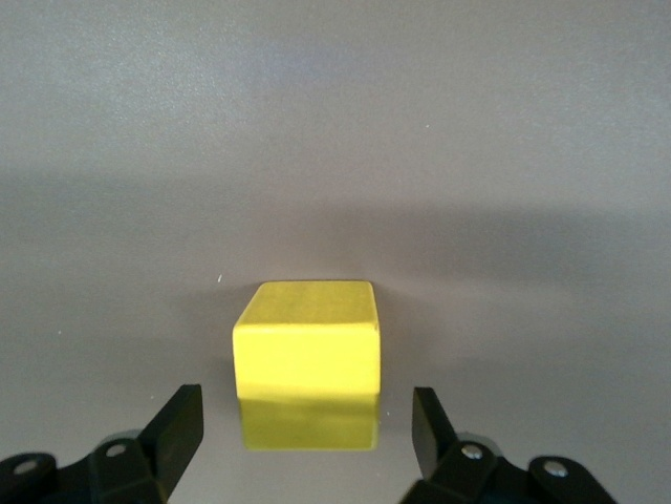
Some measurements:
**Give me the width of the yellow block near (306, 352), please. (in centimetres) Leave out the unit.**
5.0

